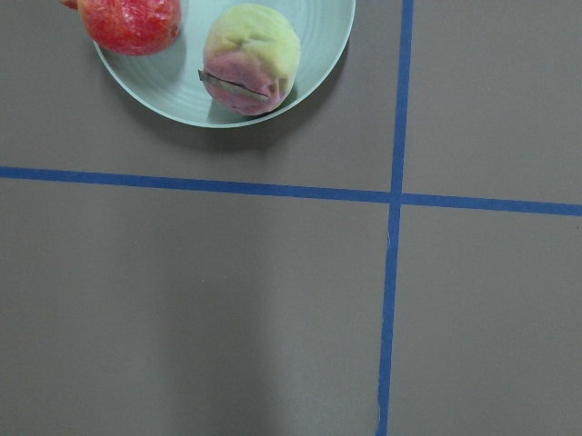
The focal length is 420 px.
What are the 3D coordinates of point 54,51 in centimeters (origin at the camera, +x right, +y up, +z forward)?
(-21.8, 15.2, 38.4)

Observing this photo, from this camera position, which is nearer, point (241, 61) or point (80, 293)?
point (241, 61)

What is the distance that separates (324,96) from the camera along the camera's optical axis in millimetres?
385

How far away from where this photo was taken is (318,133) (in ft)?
1.262

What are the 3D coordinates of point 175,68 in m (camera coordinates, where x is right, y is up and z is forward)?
(-0.104, 0.134, 0.378)

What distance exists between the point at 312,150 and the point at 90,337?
0.868ft

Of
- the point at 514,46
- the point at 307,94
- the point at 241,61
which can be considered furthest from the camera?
the point at 514,46

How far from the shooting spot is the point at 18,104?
1.256 feet

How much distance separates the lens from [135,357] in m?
0.381

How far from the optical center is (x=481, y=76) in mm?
386

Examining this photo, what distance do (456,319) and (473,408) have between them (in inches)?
3.26

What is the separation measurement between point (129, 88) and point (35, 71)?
0.342ft

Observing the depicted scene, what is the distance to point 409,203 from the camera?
1.260 feet

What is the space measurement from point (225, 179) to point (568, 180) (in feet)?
1.034

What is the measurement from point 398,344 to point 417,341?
0.018 metres

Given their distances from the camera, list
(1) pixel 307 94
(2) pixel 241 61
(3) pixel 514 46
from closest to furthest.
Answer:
(2) pixel 241 61
(1) pixel 307 94
(3) pixel 514 46

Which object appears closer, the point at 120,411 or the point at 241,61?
the point at 241,61

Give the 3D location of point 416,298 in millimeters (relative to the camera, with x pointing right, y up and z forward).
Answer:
(114, -75, 383)

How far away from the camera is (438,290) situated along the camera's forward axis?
0.383m

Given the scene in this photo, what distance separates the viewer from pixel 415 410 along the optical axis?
0.382m

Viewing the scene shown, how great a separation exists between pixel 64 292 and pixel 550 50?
0.499m

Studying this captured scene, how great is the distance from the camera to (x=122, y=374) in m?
0.381
